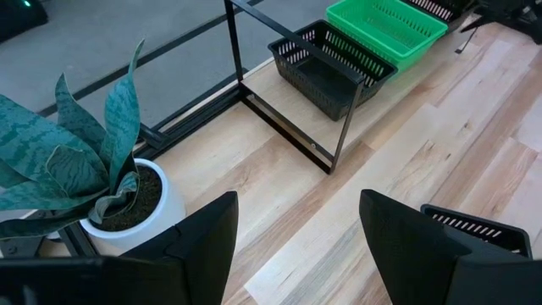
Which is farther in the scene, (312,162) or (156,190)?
(312,162)

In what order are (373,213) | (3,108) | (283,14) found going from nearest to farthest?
(373,213) < (3,108) < (283,14)

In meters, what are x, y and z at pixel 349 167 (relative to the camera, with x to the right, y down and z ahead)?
(0.113, 0.018, 0.409)

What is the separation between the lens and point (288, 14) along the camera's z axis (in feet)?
6.959

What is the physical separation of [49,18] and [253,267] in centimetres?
268.8

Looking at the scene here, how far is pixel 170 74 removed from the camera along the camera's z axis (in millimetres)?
1755

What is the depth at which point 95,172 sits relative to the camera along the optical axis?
0.249m

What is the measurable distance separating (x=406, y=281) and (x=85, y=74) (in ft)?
7.115

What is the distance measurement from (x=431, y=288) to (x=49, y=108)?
2.070m

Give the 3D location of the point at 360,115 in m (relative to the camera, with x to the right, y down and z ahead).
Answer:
(0.128, -0.059, 0.404)

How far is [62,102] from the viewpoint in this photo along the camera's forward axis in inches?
10.09

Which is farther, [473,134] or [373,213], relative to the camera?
[473,134]

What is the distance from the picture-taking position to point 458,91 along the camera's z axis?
492 millimetres

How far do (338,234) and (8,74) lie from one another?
234.9cm

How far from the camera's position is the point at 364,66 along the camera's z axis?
0.411 m

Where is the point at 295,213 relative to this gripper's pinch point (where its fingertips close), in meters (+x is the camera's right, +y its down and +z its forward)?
(0.020, 0.060, 0.262)

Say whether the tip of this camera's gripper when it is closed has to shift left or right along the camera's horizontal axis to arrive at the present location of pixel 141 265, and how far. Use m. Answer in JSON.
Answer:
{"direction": "left", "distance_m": 0.032}

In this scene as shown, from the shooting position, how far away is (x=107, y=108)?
0.241 m

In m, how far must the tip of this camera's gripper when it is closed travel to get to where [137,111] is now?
0.180

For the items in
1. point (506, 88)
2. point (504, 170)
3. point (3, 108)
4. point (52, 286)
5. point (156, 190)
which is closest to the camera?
point (52, 286)

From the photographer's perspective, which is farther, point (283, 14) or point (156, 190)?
point (283, 14)

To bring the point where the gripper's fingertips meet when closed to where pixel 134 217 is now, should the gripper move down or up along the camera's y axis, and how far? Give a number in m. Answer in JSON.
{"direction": "down", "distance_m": 0.048}

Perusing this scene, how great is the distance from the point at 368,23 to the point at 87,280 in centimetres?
59.8

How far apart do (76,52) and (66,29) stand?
0.986 ft

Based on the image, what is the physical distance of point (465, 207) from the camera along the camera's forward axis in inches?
14.74

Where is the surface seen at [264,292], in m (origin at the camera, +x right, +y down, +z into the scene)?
(-0.011, 0.161, 0.321)

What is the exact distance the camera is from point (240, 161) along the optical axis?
41.5 centimetres
